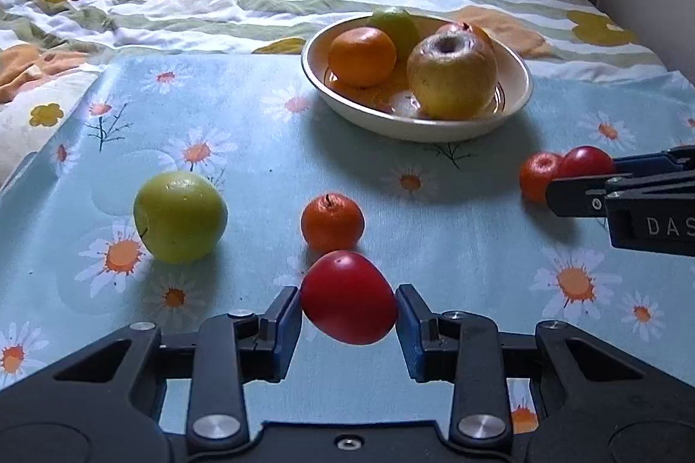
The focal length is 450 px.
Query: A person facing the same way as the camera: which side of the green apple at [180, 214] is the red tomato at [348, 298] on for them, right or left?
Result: Right.
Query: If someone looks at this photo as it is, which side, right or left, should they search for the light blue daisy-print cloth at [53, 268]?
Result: Left.
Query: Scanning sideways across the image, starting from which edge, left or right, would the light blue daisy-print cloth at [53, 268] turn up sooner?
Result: Left.
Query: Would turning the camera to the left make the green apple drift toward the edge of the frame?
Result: No.
